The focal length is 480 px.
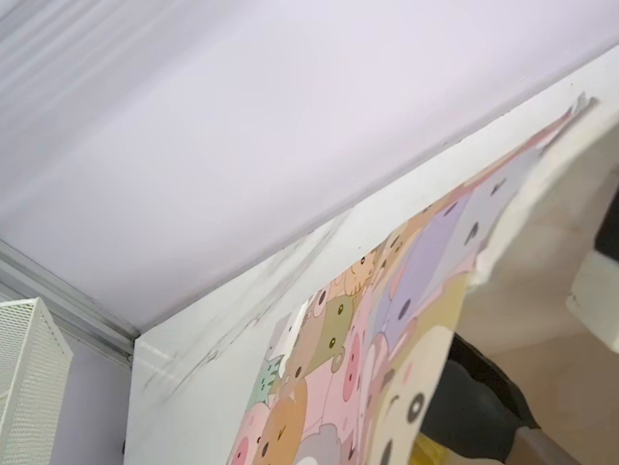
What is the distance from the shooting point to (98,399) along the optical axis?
1.812 feet

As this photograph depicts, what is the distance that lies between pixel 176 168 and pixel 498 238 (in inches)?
18.29

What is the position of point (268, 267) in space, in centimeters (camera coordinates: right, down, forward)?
(-4.4, 3.9, 55.0)

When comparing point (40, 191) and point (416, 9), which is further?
point (40, 191)

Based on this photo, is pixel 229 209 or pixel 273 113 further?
pixel 229 209

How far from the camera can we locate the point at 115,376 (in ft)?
1.93

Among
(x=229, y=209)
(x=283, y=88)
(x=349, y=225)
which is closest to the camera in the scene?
(x=283, y=88)

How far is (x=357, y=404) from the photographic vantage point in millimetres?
115

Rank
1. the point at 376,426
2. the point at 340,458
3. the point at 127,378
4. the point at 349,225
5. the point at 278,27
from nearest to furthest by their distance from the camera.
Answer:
the point at 376,426
the point at 340,458
the point at 278,27
the point at 349,225
the point at 127,378

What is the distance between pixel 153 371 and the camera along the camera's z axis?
0.56 meters

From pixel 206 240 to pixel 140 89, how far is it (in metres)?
0.17

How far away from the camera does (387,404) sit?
0.291ft

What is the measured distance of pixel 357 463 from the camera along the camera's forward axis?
0.10m

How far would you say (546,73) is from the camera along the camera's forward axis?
497mm

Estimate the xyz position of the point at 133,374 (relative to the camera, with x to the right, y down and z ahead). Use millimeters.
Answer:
(-202, 156, 571)

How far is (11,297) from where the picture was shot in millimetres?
548

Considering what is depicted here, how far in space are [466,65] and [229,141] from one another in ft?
0.80

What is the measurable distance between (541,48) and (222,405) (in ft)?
1.49

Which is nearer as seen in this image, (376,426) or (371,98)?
(376,426)

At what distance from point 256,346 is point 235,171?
172mm

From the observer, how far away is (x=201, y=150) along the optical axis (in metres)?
0.51

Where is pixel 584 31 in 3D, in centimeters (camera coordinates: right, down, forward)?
(27.3, -18.4, 47.5)

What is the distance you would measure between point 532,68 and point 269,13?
10.43 inches
